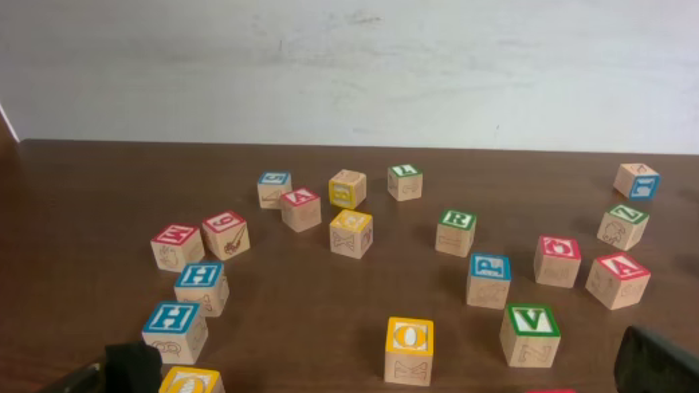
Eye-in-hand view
The depth at point [260, 211] is 48.4 centimeters.
The depth at point [149, 298] is 36.8 centimeters.
The depth at point [20, 2] is 59.1 centimeters.
The depth at point [667, 160] is 57.7 centimeters.
The depth at point [448, 157] is 59.9 centimeters.
